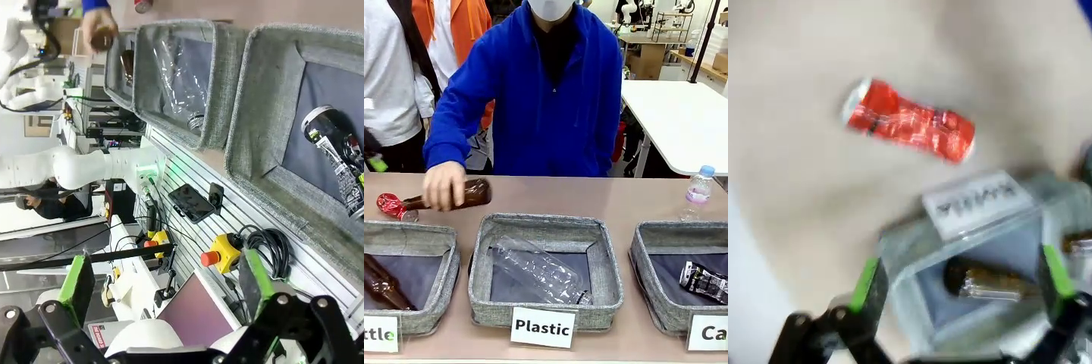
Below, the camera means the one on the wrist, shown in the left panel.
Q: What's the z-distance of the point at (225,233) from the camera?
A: 0.747 meters
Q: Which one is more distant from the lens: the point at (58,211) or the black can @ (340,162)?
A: the point at (58,211)
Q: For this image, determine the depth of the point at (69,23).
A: 1.834 meters
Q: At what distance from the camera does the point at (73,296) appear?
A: 0.101 meters
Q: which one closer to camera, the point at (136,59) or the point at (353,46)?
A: the point at (353,46)
